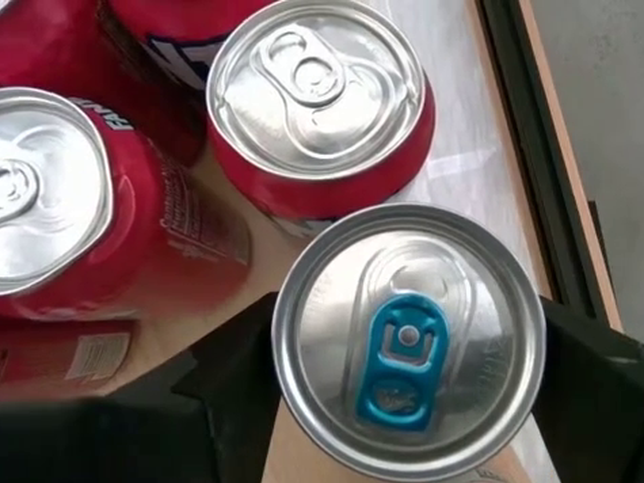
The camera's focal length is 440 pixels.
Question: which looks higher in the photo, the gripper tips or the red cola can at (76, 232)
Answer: The red cola can at (76, 232).

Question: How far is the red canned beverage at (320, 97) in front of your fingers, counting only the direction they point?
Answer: Approx. 1.9 cm.

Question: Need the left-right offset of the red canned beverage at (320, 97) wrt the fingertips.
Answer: 1.9 cm to the left.

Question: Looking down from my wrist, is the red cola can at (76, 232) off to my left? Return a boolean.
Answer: True

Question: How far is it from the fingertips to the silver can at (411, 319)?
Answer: Approx. 2.7 cm.

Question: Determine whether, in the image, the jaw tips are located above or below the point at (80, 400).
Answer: Above.

